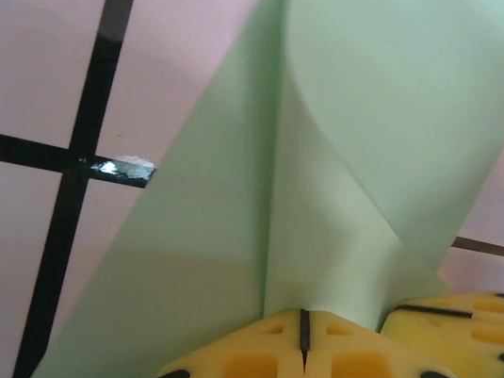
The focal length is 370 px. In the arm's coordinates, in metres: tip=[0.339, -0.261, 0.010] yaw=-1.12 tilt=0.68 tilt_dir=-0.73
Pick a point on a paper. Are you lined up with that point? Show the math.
Paper: at (398, 78)
Where the gripper would land if lowered vertically: (298, 324)
Gap right in the image ≈ 0.031 m
Gap up in the image ≈ 0.063 m
Image right, in the arm's axes = (cos(yaw), sin(yaw)) = (cos(-1.12), sin(-1.12)) = (0.436, -0.900)
Image up, in the arm's axes = (-sin(yaw), cos(yaw)) = (0.900, 0.436)
Move = gap right × image right + gap up × image up = 0.031 × (0.436, -0.900) + 0.063 × (0.900, 0.436) = (0.070, 0.000) m
Goal = tip + move = (0.339, -0.261) + (0.070, 0.000) = (0.409, -0.261) m
Distance to move = √(0.070² + 0.000²) = 0.070 m
Lined up (within 0.02 m)? 0.070 ≥ 0.02, so no
